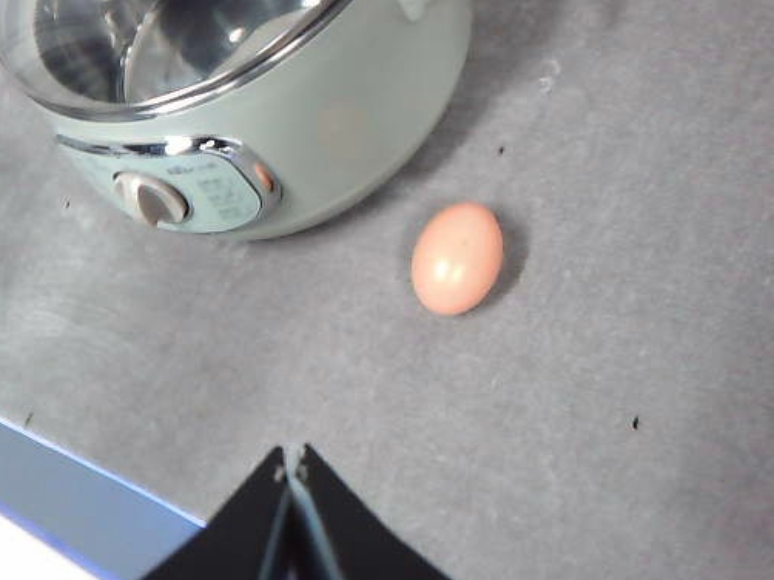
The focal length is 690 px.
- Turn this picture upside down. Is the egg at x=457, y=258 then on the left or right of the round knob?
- left
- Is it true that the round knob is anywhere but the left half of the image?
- no
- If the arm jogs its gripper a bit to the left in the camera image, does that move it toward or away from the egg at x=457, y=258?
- away from
